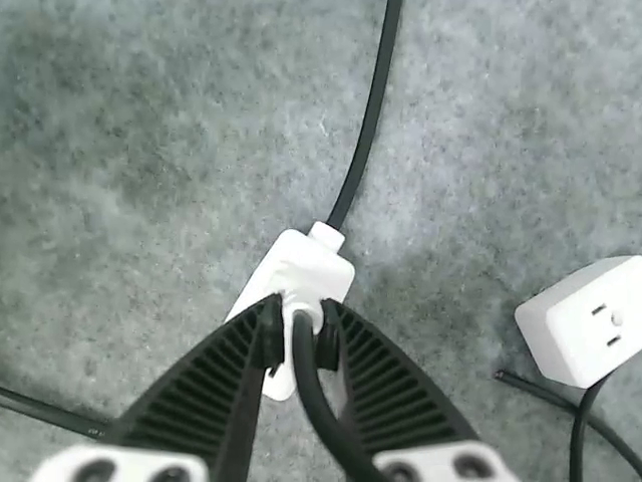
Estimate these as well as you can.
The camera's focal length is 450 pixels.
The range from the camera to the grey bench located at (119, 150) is 15.2 centimetres.
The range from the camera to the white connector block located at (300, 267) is 13.8 centimetres.
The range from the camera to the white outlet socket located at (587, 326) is 15.4 centimetres.
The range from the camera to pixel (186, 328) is 15.6 centimetres.
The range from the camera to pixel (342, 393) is 10.0 centimetres.
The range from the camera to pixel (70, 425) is 14.8 centimetres.
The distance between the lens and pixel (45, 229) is 14.9 centimetres.
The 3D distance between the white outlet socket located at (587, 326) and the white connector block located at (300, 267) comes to 10.0 centimetres.
